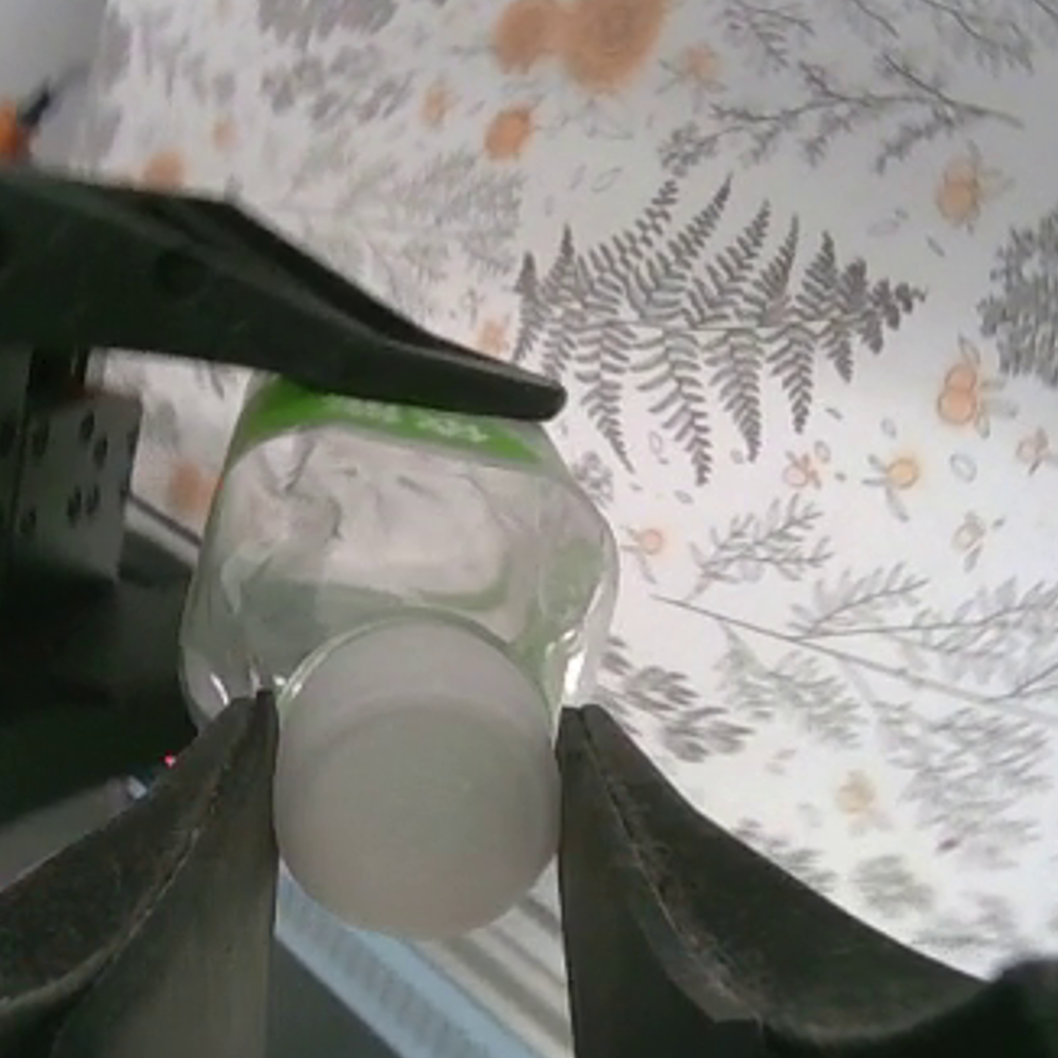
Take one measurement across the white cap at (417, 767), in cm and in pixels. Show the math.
Actual span ≈ 3.5 cm
Edges: (417, 618), (417, 936)
Span in pixels = 936 - 618 = 318 px
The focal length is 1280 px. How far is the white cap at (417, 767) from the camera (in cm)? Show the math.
Distance from the camera = focal length · actual span / span in pixels = 1280 · 3.5 / 318 = 14.1 cm
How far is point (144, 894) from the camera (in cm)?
8.7
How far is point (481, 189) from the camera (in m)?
0.50
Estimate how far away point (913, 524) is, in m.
0.37
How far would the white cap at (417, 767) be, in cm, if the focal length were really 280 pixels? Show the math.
Distance from the camera = focal length · actual span / span in pixels = 280 · 3.5 / 318 = 3.1 cm
